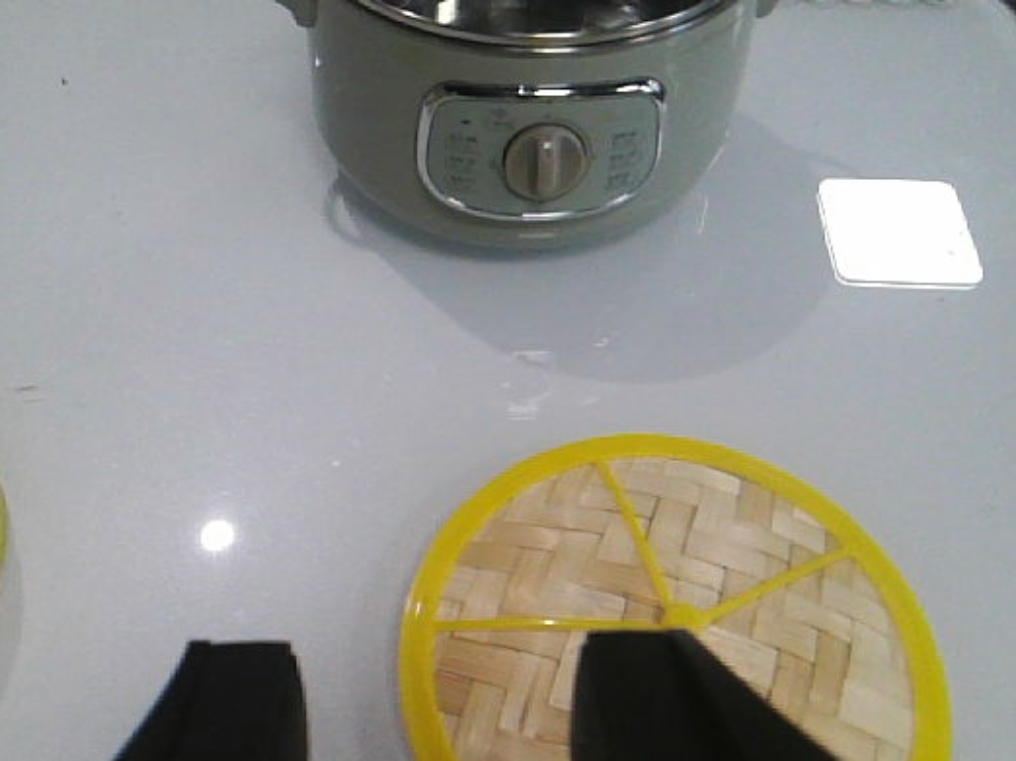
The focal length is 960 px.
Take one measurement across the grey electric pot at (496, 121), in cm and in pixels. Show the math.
Physical size ~ 22.2 cm
Opposite edges: (320, 123), (726, 123)
Size in the image = 726 - 320 = 406 px
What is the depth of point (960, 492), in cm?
46.3
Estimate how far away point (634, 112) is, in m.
0.459
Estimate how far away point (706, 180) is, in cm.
59.2
